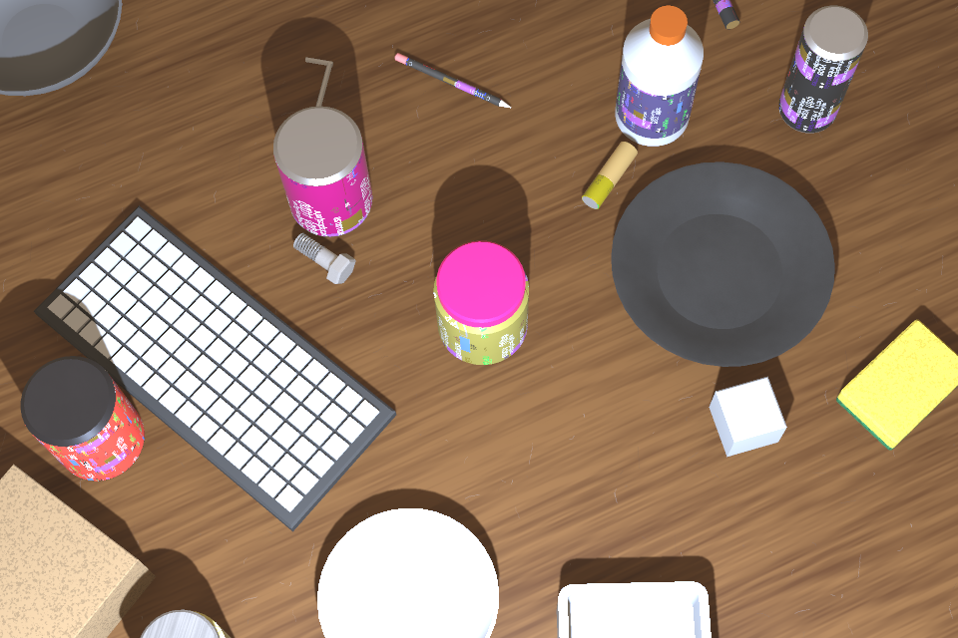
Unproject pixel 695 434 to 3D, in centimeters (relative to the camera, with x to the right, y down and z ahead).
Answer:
(18.1, 9.7, 127.6)

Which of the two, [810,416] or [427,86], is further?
[427,86]

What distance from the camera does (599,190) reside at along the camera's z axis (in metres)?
1.34

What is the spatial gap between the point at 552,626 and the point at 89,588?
0.36m

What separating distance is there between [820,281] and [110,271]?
613 mm

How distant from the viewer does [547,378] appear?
129.6 cm

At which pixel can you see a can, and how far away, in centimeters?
[822,68], 127.0 centimeters

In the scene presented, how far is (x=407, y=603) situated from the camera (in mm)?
1225

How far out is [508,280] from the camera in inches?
48.07

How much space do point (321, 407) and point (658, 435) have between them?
0.926 ft

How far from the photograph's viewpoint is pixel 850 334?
4.285 ft

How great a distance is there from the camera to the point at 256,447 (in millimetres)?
1261

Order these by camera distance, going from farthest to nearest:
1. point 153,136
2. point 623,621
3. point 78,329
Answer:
point 153,136 > point 78,329 > point 623,621

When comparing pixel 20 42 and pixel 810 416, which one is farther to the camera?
pixel 20 42

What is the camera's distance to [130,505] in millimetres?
1263

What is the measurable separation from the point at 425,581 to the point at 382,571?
0.04m

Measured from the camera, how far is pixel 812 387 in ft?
4.23

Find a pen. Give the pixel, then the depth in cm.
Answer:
(450, 80), 139.5 cm

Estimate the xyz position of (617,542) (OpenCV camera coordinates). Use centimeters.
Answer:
(11.3, 18.3, 124.4)
